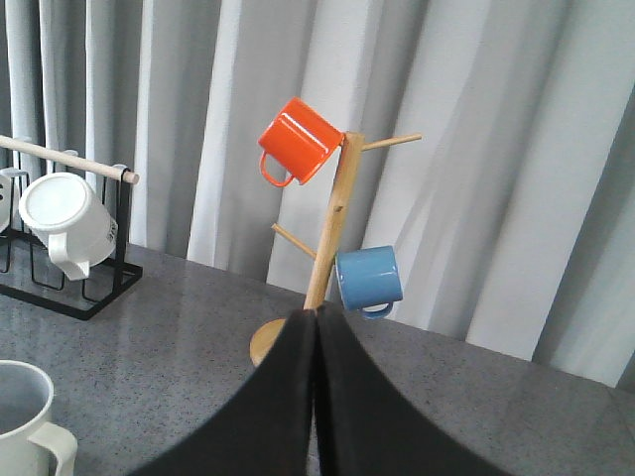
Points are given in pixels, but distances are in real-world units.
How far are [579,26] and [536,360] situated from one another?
0.460 m

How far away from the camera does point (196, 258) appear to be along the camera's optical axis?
0.798 metres

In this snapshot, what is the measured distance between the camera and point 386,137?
0.688m

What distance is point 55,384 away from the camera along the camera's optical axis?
49.9 cm

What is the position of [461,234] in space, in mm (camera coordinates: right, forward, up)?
(207, 686, -11)

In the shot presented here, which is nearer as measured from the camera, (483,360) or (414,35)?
(414,35)

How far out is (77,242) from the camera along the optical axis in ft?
1.817

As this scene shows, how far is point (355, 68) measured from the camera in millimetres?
621

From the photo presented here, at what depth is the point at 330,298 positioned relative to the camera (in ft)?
2.528

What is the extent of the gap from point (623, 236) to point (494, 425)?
0.963ft

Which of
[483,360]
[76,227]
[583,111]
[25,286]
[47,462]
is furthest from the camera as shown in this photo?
[483,360]

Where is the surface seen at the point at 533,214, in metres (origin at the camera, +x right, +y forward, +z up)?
(0.286, 0.642, 0.015)

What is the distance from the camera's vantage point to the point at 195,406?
513 mm

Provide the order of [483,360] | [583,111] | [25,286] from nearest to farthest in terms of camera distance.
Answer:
[583,111], [25,286], [483,360]

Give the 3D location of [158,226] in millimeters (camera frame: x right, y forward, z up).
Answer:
(-255, 802, 0)

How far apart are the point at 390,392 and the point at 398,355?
61.9cm

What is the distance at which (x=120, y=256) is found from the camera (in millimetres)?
656

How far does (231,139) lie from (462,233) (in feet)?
1.155

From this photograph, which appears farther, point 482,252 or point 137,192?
point 137,192

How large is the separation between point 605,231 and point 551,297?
0.111 m

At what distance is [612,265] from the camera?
648mm

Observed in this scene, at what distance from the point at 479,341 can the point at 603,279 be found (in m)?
0.187

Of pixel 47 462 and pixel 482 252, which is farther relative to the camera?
pixel 482 252
